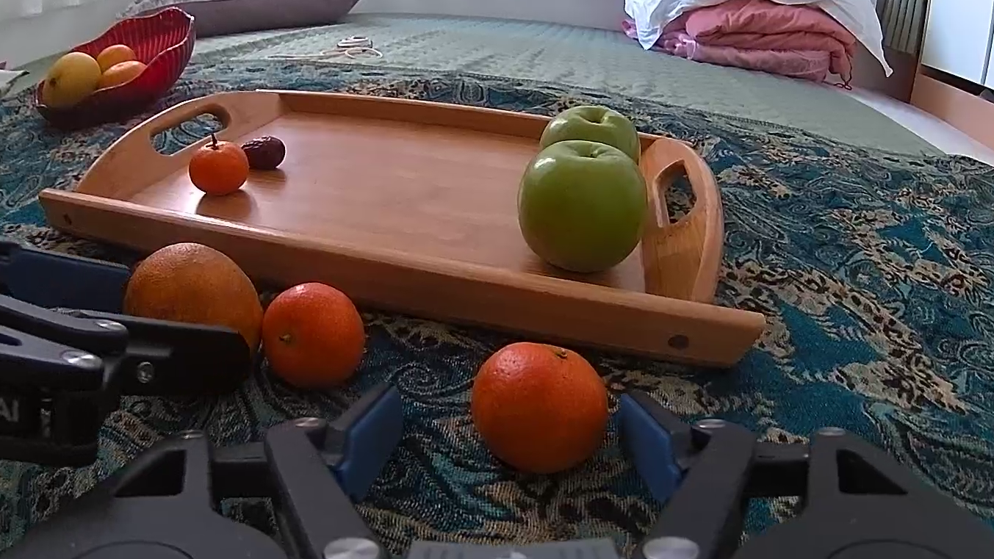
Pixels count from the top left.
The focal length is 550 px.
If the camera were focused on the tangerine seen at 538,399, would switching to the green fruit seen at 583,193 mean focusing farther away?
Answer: yes
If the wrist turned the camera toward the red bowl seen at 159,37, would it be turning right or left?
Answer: left
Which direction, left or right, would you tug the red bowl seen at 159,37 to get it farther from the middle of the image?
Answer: left
